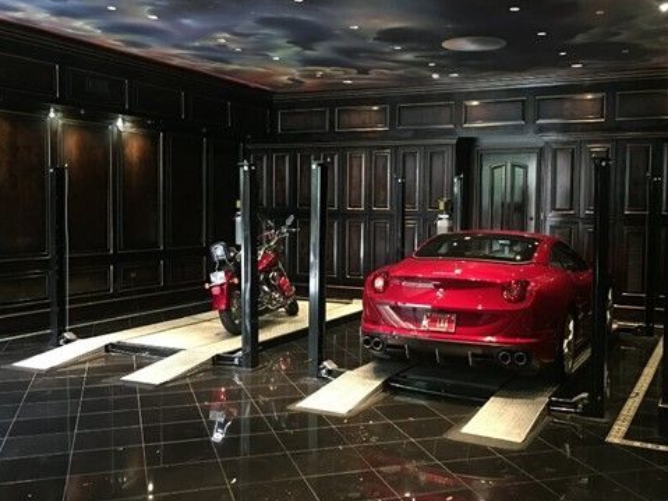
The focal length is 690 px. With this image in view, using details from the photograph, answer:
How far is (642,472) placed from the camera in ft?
11.8

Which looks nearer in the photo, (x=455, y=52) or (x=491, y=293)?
(x=491, y=293)

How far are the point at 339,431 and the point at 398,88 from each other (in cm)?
685

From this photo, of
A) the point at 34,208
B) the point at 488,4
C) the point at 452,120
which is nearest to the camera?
the point at 488,4

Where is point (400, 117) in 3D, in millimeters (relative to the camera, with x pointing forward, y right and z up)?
(10194, 998, 1970)

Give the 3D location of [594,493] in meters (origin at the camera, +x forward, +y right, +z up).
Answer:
(3.33, 1.28, -1.19)

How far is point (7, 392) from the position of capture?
16.9ft

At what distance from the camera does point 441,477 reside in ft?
11.6

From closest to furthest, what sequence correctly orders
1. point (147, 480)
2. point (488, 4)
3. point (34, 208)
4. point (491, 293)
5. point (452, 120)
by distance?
point (147, 480) < point (491, 293) < point (488, 4) < point (34, 208) < point (452, 120)

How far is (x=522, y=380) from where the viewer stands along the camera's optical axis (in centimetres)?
529

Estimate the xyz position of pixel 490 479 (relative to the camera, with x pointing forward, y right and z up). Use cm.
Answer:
(352, 80, -118)

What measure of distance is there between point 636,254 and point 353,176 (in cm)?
415

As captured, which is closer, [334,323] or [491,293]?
[491,293]

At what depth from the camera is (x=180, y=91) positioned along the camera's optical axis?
937 cm

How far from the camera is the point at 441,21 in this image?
6.49m

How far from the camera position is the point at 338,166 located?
34.4 feet

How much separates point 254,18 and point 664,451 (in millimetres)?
5044

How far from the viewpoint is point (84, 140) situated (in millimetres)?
8187

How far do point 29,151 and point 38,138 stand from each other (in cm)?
17

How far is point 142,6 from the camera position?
6.24m

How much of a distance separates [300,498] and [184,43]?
5.86 meters

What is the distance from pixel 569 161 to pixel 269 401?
582cm
